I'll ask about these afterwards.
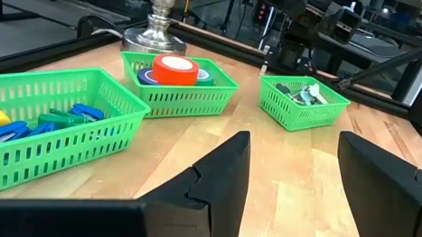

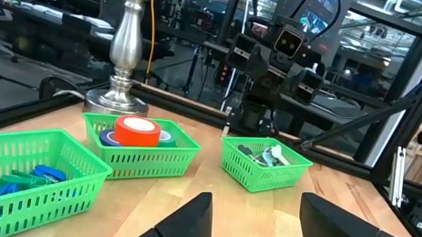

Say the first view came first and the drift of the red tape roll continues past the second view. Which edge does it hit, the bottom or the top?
the bottom
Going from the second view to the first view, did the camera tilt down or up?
down
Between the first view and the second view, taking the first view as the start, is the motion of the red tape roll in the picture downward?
yes
